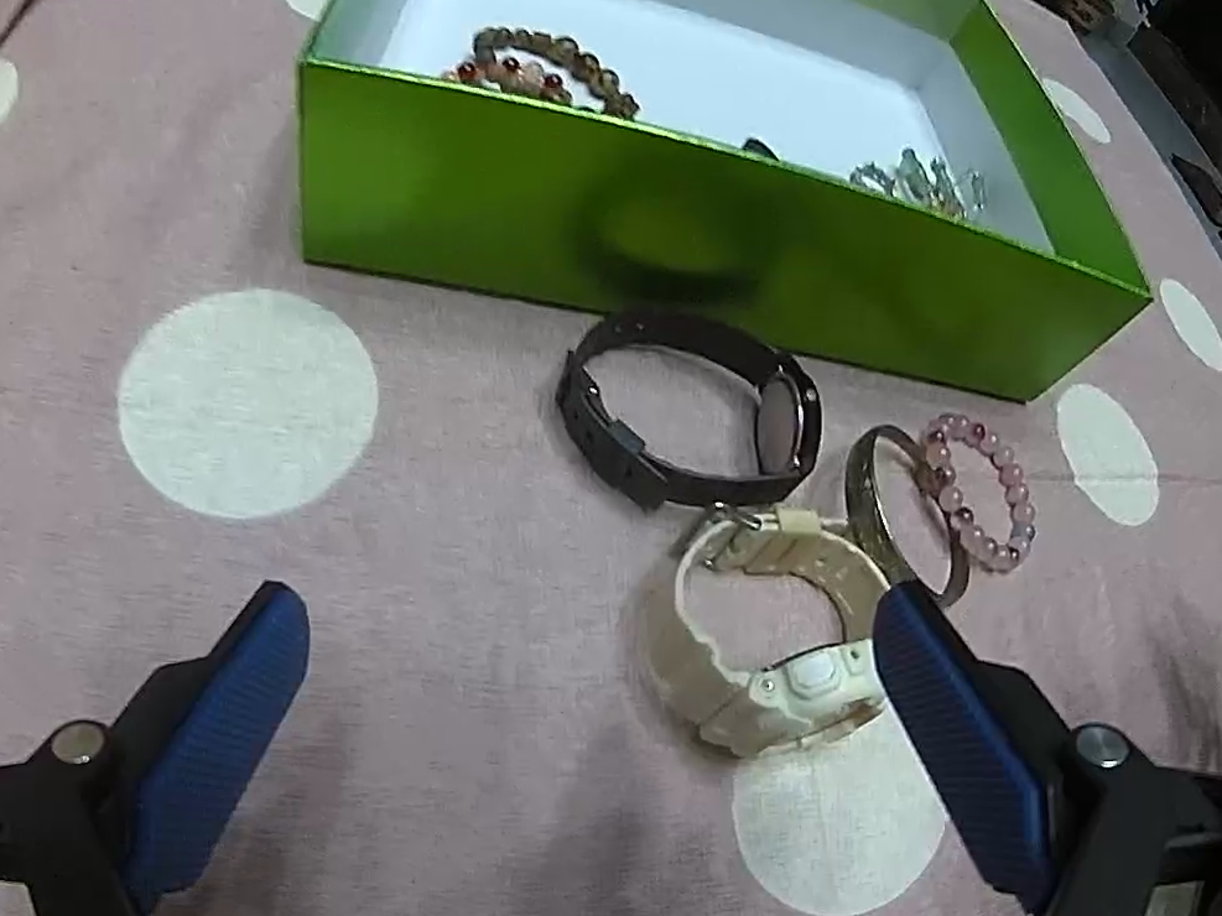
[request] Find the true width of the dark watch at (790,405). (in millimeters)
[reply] 69 mm
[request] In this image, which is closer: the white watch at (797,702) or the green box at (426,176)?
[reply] The white watch
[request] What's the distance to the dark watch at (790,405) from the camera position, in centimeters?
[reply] 20.2 cm
